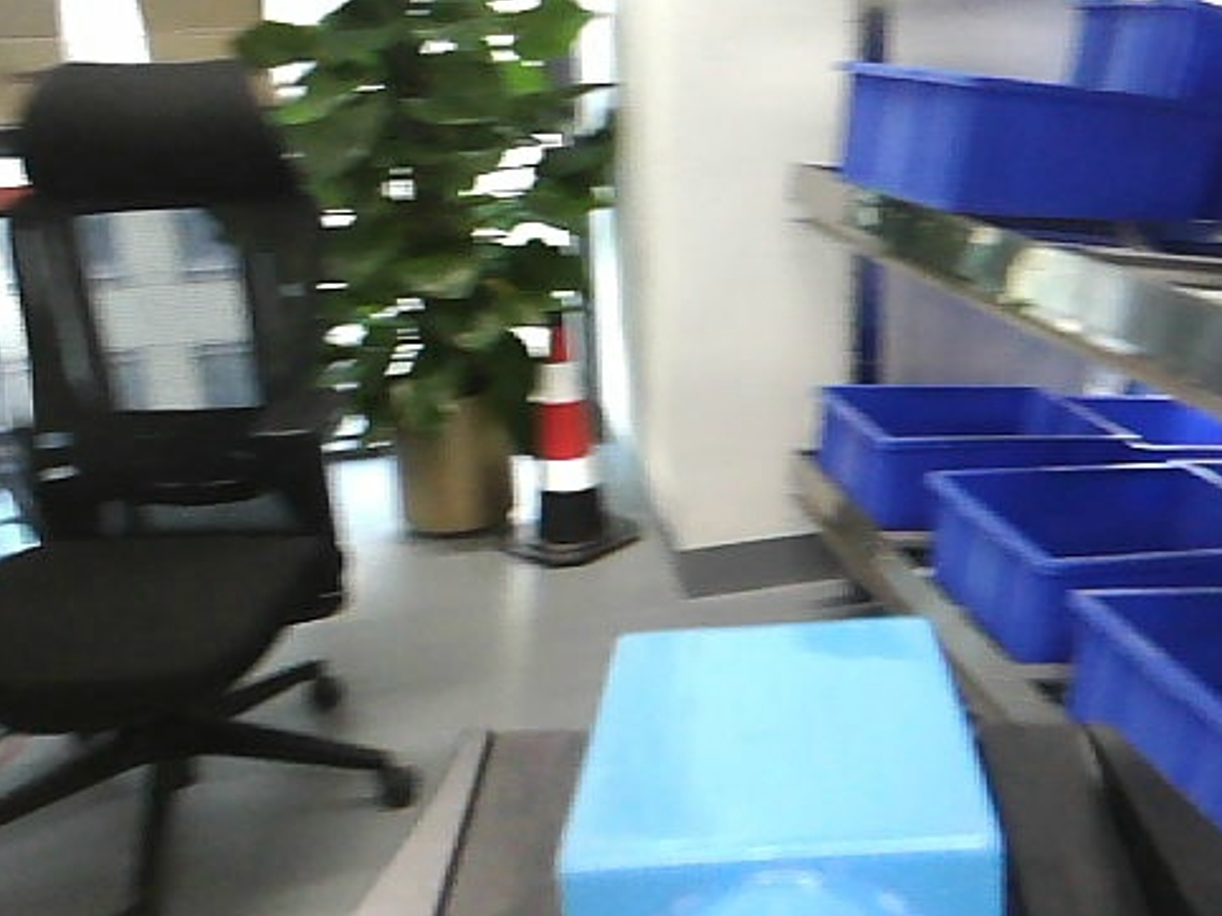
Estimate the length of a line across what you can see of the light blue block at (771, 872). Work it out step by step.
Actual size: about 3.0 cm
Endpoints: (560, 872), (1003, 872)
Size in the image = 1003 - 560 = 443 px
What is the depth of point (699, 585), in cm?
256.6
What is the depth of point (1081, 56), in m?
2.055
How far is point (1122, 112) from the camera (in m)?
1.645
